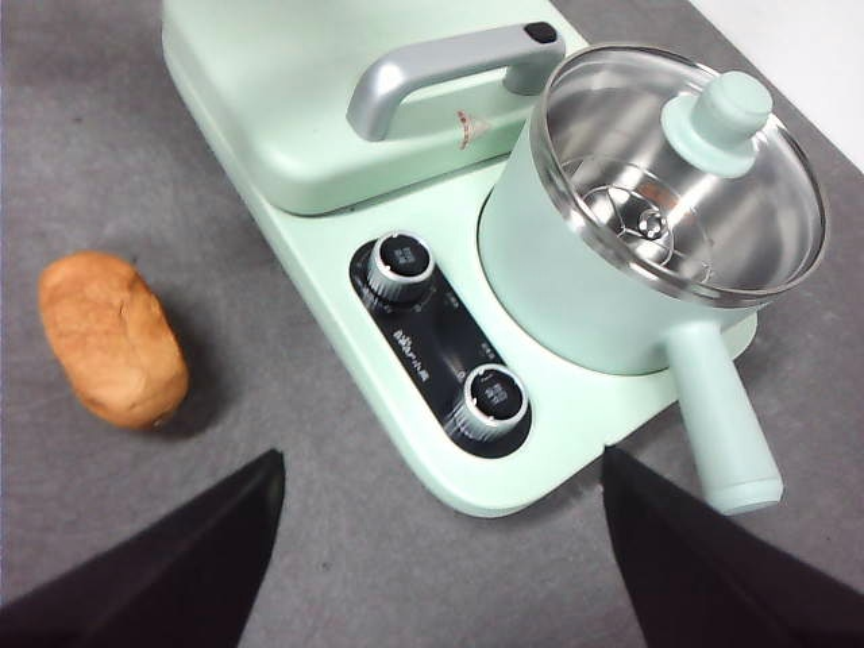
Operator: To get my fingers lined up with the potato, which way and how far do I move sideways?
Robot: Left by 15.2 cm.
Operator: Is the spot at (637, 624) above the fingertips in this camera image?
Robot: No.
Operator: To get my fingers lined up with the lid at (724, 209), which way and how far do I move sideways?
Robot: Right by 15.6 cm.
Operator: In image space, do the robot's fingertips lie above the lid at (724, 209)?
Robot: No.
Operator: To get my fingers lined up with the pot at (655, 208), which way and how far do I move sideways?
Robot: Right by 12.4 cm.
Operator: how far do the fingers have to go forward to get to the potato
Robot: 15.6 cm.
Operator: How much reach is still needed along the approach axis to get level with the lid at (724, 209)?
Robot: 23.6 cm.
